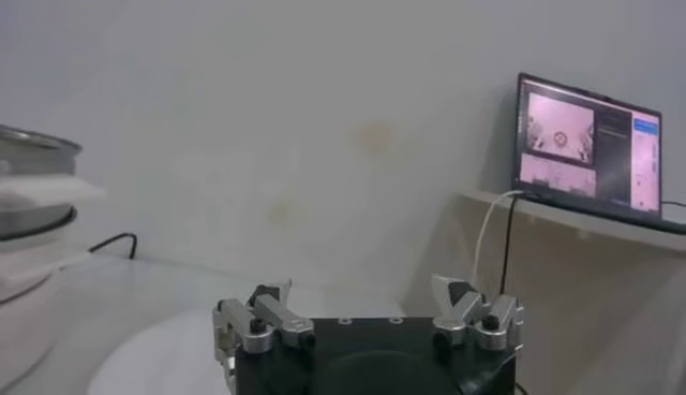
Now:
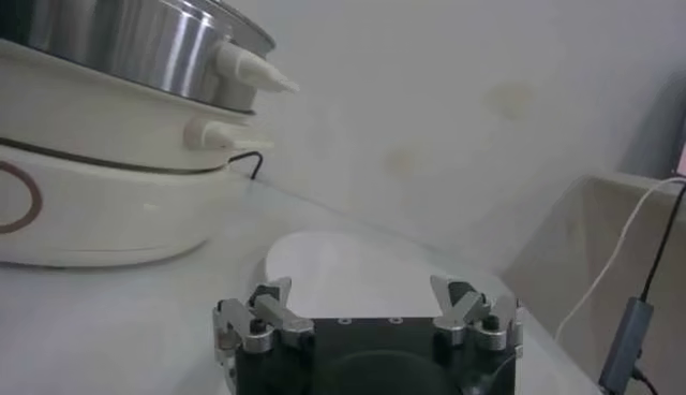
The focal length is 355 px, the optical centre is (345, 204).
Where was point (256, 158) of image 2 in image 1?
[129, 239]
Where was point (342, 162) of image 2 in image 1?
[222, 225]
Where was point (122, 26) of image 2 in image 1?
out of view
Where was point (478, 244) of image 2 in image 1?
[372, 276]
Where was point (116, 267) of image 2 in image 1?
out of view
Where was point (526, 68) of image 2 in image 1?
[379, 107]
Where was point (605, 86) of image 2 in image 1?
[450, 113]
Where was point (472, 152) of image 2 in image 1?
[347, 192]
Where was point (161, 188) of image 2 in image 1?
out of view
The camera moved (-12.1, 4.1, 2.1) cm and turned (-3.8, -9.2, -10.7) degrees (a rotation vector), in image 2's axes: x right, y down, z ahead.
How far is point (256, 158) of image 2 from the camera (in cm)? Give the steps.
Match in image 1: (129, 239)
Lens distortion: small
Corrected for the turn = (129, 239) rotated by (3.8, 9.2, 10.7) degrees = (200, 181)
Disparity in x = 200 - 256 = -56 px
Pixels from centre = 200 - 345 = -145 px
Depth = (focal length · move right - pixels from centre · move ahead) / disparity = (355 · (-12.1) - (-145) · 2.1) / (-56) = (-4295.5 - (-304.5)) / (-56) = -3991 / (-56) = 71.3 cm
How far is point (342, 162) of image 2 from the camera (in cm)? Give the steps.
Match in image 1: (222, 225)
Lens distortion: small
Corrected for the turn = (222, 225) rotated by (3.8, 9.2, 10.7) degrees = (283, 184)
Disparity in x = 283 - 342 = -59 px
Pixels from centre = 283 - 345 = -62 px
Depth = (focal length · move right - pixels from centre · move ahead) / disparity = (355 · (-12.1) - (-62) · 2.1) / (-59) = (-4295.5 - (-130.2)) / (-59) = -4165.3 / (-59) = 70.6 cm
